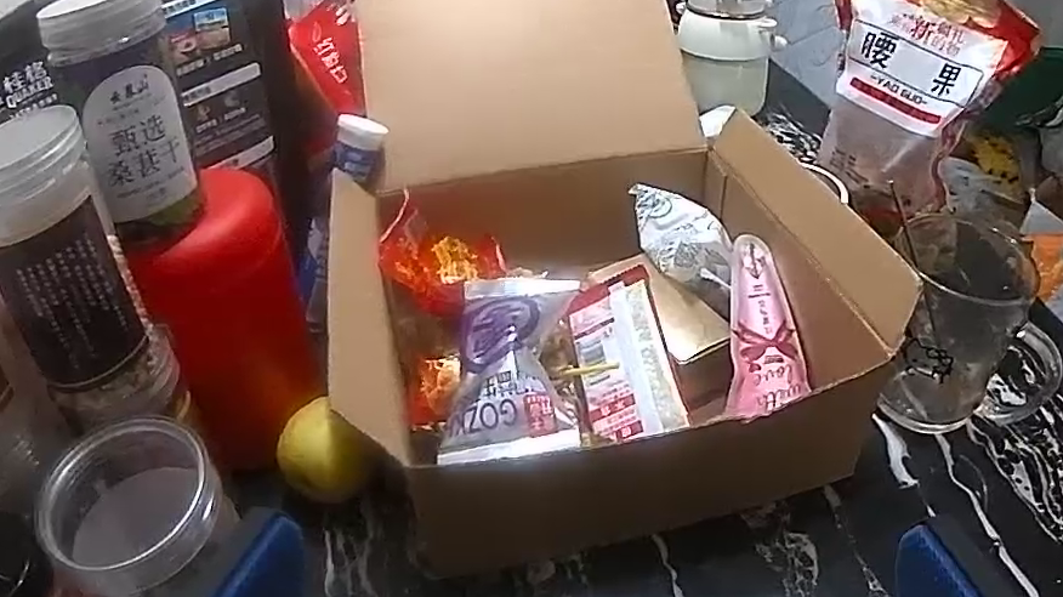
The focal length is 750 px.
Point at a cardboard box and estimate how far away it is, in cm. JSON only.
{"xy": [519, 53], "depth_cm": 50.3}
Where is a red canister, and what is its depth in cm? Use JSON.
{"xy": [222, 289], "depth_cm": 32.5}
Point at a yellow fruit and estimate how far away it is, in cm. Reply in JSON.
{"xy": [324, 459], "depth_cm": 35.0}
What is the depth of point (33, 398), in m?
0.25
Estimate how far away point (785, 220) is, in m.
0.43
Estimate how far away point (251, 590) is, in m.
0.09
